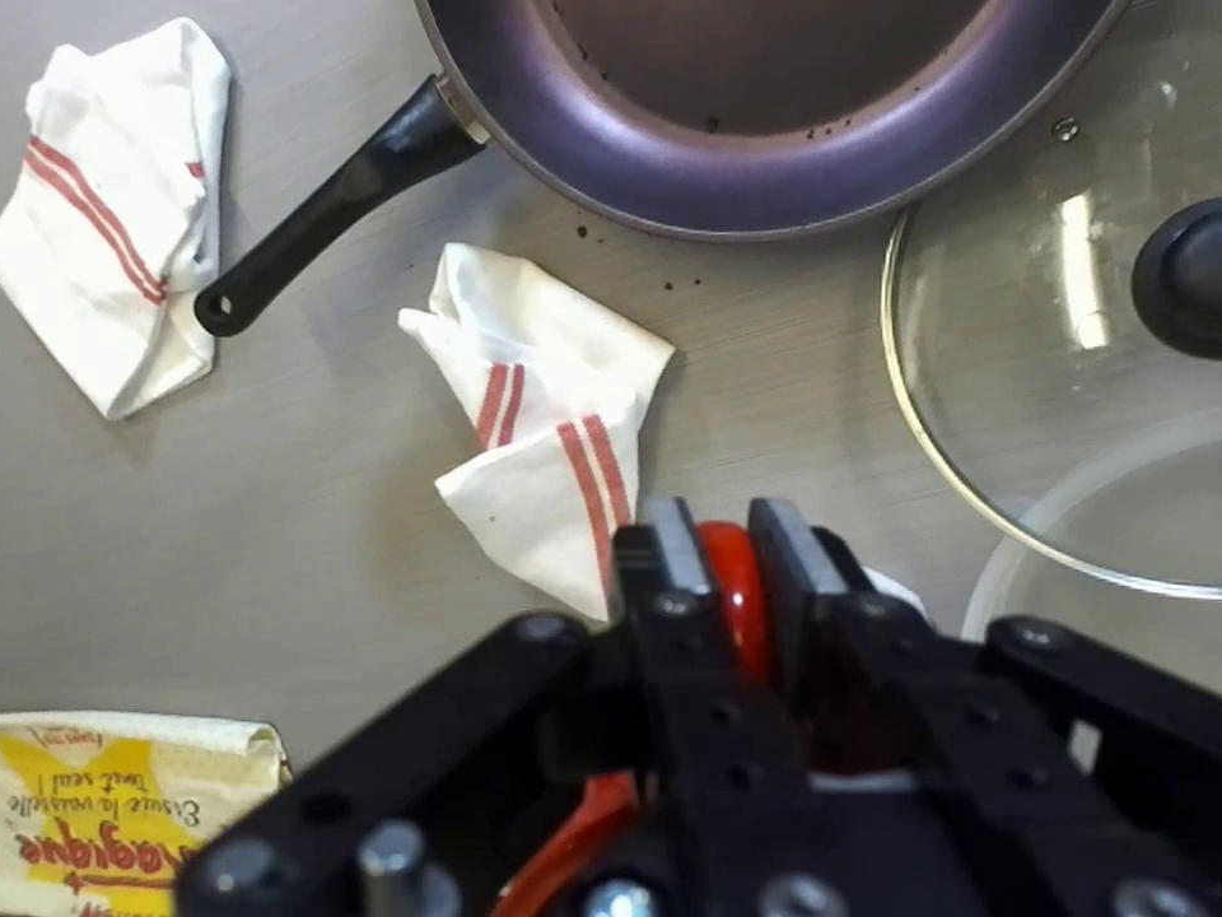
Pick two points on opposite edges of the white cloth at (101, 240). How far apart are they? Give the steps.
Physical size ≈ 24.5 cm
Edge pixels: (92, 403), (112, 47)
Size in pixels = √((112 - 92)² + (403 - 47)²) = 357 px
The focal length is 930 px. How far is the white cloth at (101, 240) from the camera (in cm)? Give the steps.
Distance from the camera = focal length · physical size / size in pixels = 930 · 24.5 / 357 = 63.8 cm
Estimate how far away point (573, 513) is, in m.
0.53
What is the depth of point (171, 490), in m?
0.72
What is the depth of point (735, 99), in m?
0.46
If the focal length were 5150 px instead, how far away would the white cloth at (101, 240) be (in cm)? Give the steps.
Distance from the camera = focal length · physical size / size in pixels = 5150 · 24.5 / 357 = 353.4 cm
